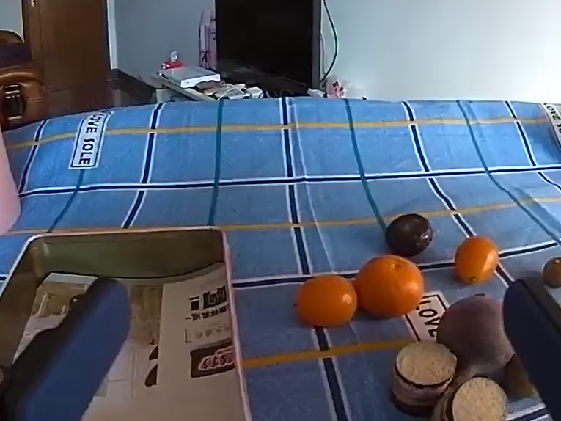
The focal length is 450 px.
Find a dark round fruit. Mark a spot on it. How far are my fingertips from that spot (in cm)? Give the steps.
Where the fingertips would meet: at (314, 269), depth ≈ 13.1 cm
Dark round fruit: at (411, 232), depth ≈ 35.7 cm
Ahead = object depth - fingertip depth = 35.7 - 13.1 = 22.6 cm
Right of the fingertips ≈ 7.8 cm
Down from the fingertips ≈ 3.0 cm
Total distance = √(ahead² + right² + down²) = √(22.6² + 7.8² + 3.0²) = 24.1 cm
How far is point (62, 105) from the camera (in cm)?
344.7
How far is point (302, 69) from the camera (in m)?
1.800
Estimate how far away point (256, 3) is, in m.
1.931
